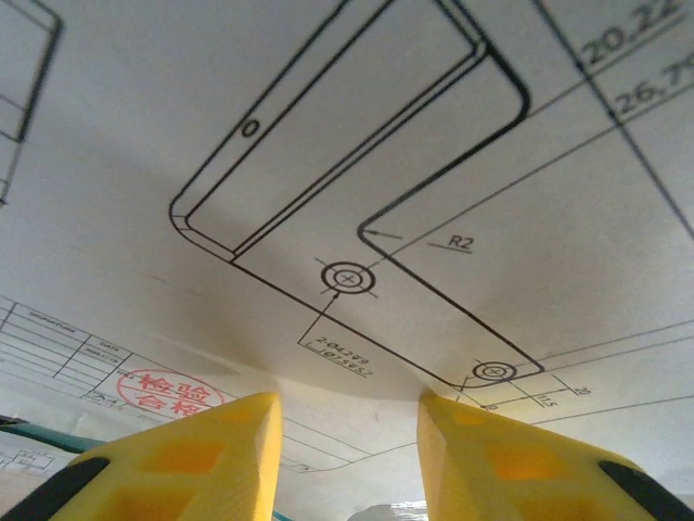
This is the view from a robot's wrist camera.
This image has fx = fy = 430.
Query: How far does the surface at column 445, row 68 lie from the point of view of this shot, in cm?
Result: About 3.7 cm.
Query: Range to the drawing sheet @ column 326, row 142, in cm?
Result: About 4.4 cm.
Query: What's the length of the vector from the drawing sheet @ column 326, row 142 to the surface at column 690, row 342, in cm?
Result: About 6.1 cm.
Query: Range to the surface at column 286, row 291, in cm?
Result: About 6.4 cm.
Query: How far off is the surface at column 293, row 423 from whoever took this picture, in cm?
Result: About 10.6 cm.
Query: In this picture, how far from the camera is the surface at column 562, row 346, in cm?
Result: About 6.6 cm.
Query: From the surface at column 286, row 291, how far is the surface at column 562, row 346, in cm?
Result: About 4.4 cm.
